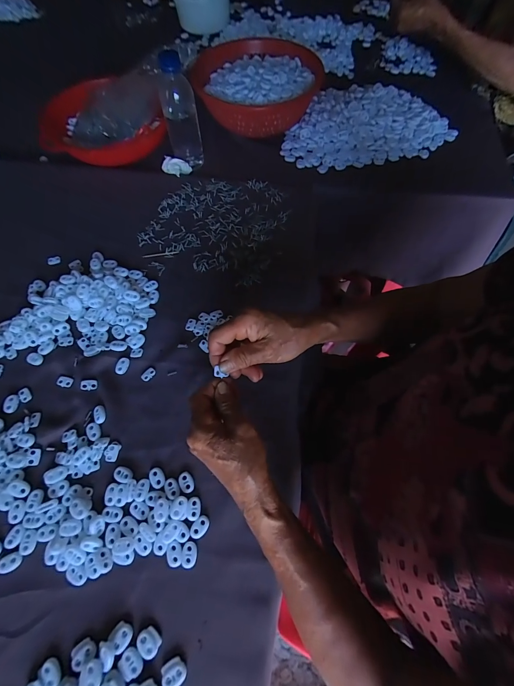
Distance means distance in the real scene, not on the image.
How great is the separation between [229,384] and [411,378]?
176 millimetres

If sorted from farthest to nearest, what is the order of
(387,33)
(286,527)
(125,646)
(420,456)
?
1. (387,33)
2. (125,646)
3. (286,527)
4. (420,456)

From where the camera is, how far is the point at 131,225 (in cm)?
50.6

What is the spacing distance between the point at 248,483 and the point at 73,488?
0.22 meters

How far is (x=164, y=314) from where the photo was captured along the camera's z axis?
1.455 ft

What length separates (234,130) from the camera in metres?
0.58

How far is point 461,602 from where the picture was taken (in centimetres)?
17.7

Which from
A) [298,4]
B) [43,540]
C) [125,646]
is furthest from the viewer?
[298,4]

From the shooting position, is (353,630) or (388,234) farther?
(388,234)

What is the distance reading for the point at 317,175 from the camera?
573 mm

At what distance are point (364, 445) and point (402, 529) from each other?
0.11 metres

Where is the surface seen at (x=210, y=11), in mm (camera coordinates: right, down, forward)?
(-125, -899, 775)

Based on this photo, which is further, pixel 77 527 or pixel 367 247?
pixel 367 247

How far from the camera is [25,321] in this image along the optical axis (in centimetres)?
43.1

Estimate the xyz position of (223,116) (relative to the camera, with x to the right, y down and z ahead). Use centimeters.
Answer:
(-6.2, -42.4, 54.3)

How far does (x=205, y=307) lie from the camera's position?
1.466 ft

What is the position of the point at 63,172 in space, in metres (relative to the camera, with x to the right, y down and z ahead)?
(-0.366, -0.326, 0.569)

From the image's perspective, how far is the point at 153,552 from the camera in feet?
1.08

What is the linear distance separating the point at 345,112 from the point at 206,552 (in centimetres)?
77.7

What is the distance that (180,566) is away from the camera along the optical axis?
1.061 feet

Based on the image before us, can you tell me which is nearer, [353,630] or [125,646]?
[353,630]

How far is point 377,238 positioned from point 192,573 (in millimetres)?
653

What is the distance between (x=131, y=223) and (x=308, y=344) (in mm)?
388
